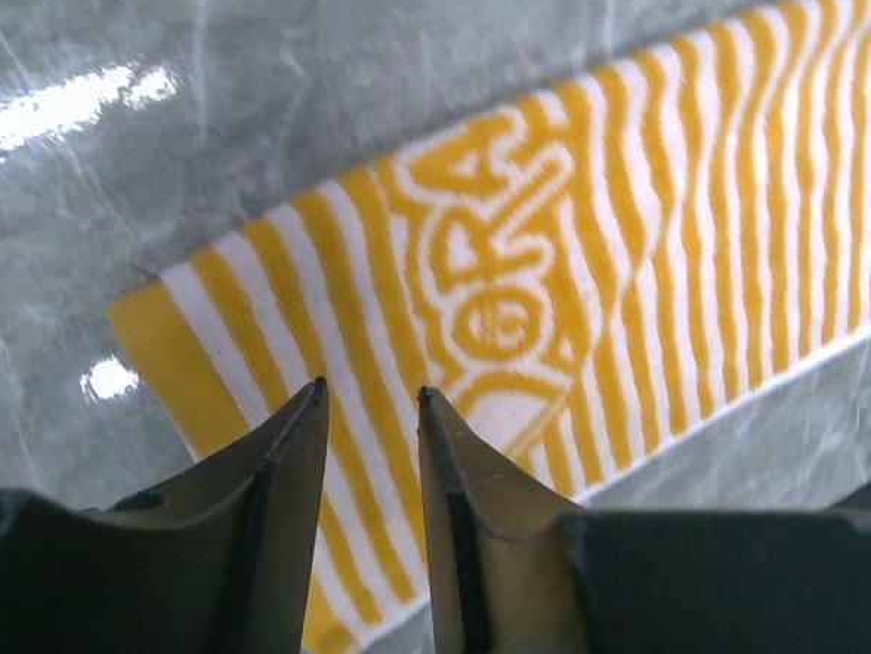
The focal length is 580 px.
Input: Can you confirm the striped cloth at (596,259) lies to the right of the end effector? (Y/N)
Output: Y
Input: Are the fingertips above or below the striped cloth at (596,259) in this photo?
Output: below
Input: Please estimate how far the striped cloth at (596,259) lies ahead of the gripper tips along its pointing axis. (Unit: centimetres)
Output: 7.9 centimetres
